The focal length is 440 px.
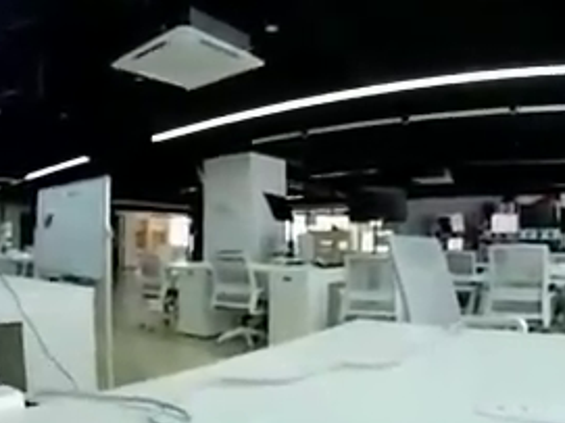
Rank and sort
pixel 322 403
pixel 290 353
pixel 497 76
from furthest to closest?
pixel 497 76 → pixel 290 353 → pixel 322 403

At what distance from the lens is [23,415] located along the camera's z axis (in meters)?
0.406

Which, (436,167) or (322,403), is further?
(436,167)

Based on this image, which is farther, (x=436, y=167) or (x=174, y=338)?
(x=436, y=167)

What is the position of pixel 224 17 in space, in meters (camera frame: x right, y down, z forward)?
(-0.404, -1.504, 3.142)

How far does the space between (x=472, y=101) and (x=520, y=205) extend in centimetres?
143.4

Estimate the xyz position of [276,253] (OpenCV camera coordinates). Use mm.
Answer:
(-69, 465, 4915)

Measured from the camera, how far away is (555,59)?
11.117 feet

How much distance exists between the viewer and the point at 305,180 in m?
5.306

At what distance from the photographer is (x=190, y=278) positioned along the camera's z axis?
14.298 ft

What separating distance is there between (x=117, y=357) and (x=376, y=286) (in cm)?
225.5

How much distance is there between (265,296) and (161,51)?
7.705 feet

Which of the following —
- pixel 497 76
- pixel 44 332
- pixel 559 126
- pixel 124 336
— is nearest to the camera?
pixel 44 332

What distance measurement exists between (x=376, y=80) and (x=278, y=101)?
3.429 ft

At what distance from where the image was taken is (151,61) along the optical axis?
131.43 inches

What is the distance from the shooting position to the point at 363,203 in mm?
4436

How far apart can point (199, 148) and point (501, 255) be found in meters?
3.384

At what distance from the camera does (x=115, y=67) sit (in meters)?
3.437

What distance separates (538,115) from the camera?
4.769 metres

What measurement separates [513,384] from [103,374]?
2.193 metres

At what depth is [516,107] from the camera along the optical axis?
448.2cm

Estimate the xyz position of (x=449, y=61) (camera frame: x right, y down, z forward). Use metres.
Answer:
(1.606, -1.433, 3.803)

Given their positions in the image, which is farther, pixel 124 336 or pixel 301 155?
pixel 301 155
